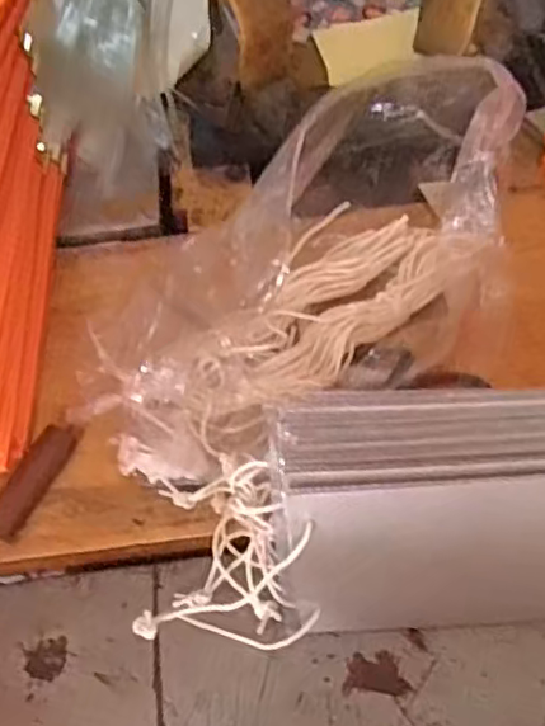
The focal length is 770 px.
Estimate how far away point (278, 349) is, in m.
0.352
